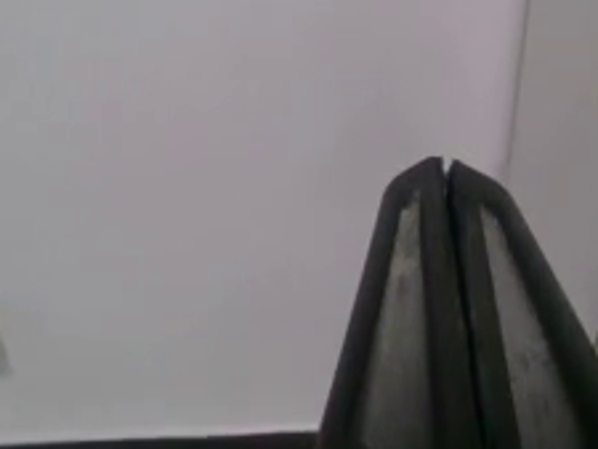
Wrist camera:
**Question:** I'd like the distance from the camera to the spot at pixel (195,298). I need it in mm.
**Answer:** About 892 millimetres.

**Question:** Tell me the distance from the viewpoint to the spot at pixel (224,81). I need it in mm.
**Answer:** About 734 millimetres.

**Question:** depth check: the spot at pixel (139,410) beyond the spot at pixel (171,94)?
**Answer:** Yes.

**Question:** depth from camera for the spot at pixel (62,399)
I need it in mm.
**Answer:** About 990 millimetres.

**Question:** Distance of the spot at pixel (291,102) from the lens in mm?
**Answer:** About 745 millimetres.

